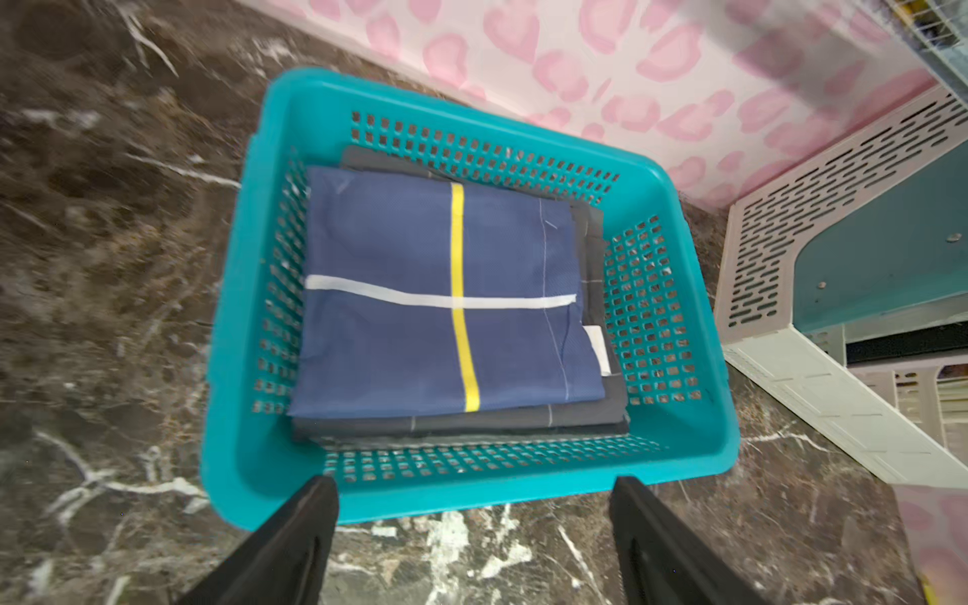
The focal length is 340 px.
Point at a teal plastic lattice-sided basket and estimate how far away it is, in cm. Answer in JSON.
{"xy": [233, 325], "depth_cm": 16.7}
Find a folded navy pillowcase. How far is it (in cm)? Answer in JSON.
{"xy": [377, 346], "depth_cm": 20.8}
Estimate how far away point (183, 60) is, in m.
0.315
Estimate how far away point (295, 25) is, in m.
0.370
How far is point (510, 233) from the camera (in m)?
0.273
